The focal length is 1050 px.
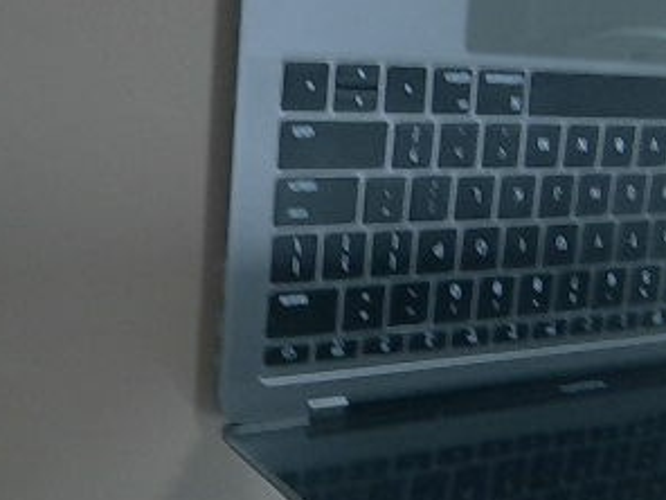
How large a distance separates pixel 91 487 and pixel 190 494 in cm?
3.5

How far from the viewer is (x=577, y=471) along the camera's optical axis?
0.336m

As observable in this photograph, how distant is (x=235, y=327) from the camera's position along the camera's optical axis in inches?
12.97

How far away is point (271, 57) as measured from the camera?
31.8 cm

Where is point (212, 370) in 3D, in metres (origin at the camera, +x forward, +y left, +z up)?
(0.336, 0.039, -0.039)

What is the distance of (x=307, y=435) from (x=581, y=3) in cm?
18.2

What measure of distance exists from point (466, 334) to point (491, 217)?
0.043 metres

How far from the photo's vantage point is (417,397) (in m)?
0.376

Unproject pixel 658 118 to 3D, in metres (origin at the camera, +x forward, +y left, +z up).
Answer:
(0.414, -0.124, 0.051)

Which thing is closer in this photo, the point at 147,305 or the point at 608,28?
the point at 147,305

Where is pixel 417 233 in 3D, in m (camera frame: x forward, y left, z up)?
(0.361, -0.028, 0.006)

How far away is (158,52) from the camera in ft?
1.001

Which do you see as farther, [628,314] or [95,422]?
[628,314]

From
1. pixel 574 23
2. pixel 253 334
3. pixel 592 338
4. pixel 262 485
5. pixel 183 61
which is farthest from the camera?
pixel 592 338

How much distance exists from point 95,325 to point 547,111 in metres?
0.179

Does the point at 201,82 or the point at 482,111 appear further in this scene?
the point at 482,111

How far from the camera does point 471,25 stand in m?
0.357

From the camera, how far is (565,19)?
14.93 inches

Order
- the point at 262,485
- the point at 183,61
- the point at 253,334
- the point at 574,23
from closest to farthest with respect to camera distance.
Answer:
the point at 183,61 < the point at 253,334 < the point at 262,485 < the point at 574,23

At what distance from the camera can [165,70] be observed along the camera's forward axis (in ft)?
1.009

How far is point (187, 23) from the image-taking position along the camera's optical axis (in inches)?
12.15

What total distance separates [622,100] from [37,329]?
9.13 inches
